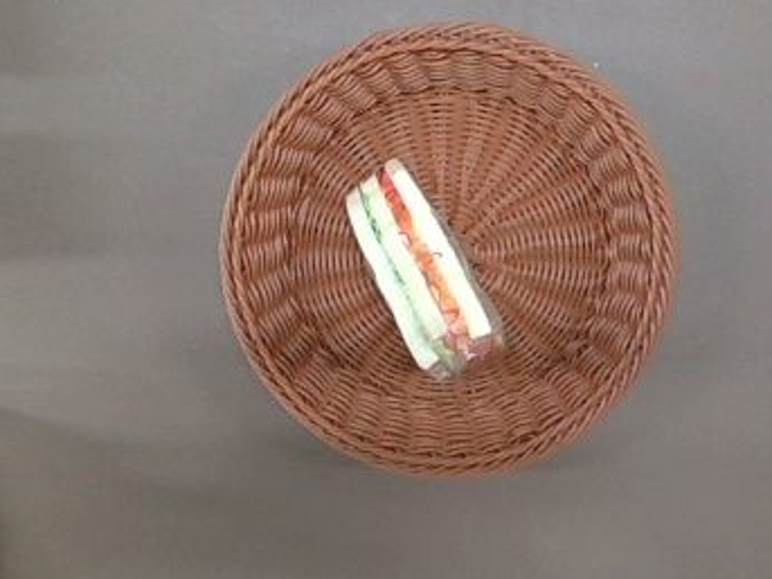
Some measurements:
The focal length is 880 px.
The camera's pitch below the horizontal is 80°.
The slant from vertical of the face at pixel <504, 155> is 87°.
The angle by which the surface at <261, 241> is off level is 60°.
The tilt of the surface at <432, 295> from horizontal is 40°.
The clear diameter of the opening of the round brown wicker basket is 27.3 centimetres.
